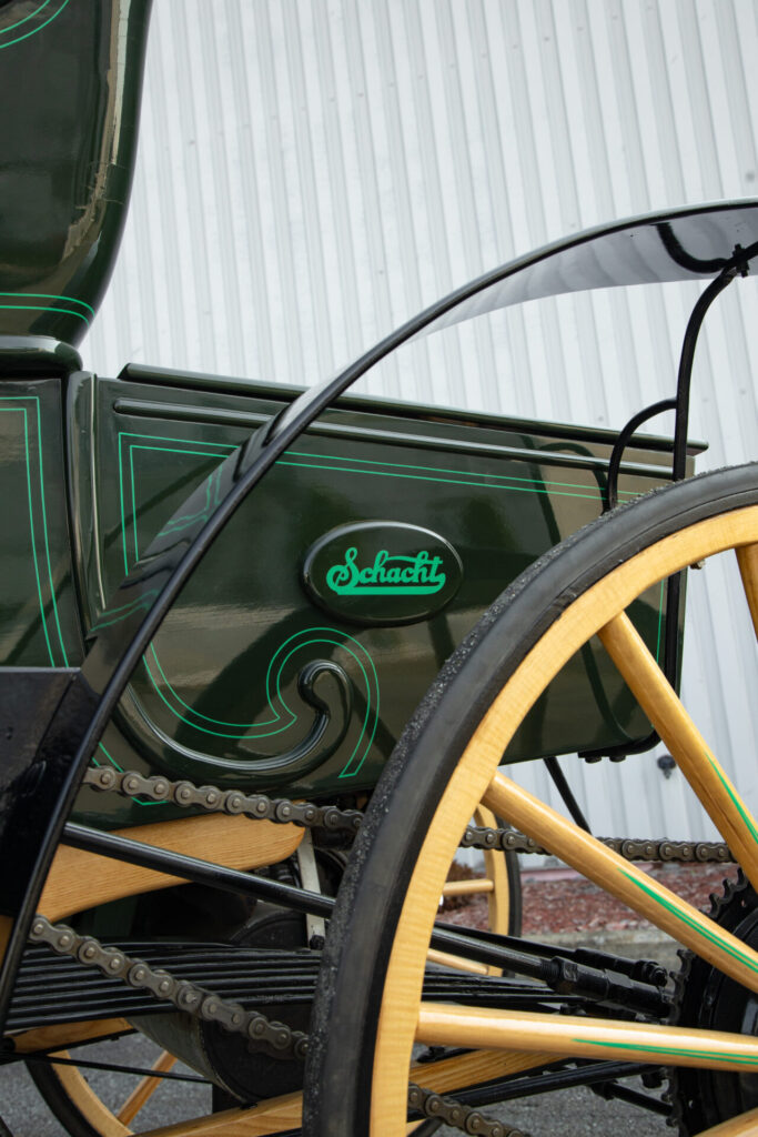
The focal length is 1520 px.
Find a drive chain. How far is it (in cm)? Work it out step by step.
Position in the image: (351, 816)
Edge pixels: (83, 780), (728, 862)
Span in the image = √((728 − 83)² + (862 − 780)²) = 650 px
True span ≈ 64.4 cm
Distance from the camera = focal length × true span / span in the image = 1520 × 64.4 / 650 = 150.6 cm
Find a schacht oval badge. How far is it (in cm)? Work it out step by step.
Position in the image: (382, 572)
Edge pixels: (302, 571), (462, 573)
Span in the image = √((462 − 302)² + (573 − 571)²) = 160 px
True span ≈ 16.5 cm
Distance from the camera = focal length × true span / span in the image = 1520 × 16.5 / 160 = 156.8 cm
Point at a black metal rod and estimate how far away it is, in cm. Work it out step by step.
Position in the image: (327, 904)
Edge pixels: (63, 832), (655, 999)
Span in the image = √((655 − 63)² + (999 − 832)²) = 615 px
True span ≈ 57.6 cm
Distance from the camera = focal length × true span / span in the image = 1520 × 57.6 / 615 = 142.4 cm
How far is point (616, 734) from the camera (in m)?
1.714
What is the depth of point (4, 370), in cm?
147.0
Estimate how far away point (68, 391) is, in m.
1.475
